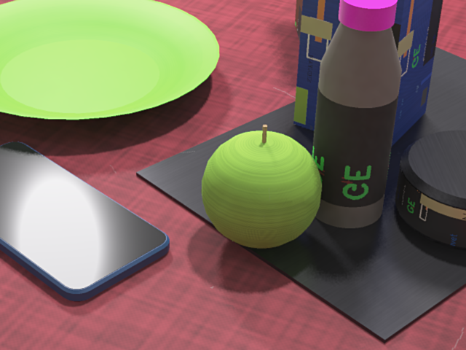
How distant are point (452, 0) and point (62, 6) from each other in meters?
0.34

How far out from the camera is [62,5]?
797mm

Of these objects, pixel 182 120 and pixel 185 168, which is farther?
pixel 182 120

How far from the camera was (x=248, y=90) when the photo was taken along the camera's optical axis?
0.73 metres

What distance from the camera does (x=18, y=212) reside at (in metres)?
0.58

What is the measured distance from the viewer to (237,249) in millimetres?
570

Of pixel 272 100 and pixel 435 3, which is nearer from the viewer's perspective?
pixel 435 3

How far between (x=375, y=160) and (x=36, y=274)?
0.20 meters

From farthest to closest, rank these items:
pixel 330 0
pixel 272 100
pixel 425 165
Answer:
1. pixel 272 100
2. pixel 330 0
3. pixel 425 165

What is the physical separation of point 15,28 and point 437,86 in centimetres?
32.5

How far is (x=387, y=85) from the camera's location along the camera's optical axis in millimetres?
540

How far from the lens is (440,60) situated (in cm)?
77.5

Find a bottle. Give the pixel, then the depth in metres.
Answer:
(357, 114), 0.545 metres

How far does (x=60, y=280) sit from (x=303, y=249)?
0.454 ft

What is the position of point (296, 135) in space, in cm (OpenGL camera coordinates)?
(4.3, 2.7, -67.4)

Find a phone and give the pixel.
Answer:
(68,227)

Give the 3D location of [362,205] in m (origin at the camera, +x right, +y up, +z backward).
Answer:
(0.075, -0.018, -0.579)

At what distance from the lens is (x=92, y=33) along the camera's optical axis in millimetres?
786

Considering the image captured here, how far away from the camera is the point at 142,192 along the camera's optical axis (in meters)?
0.62
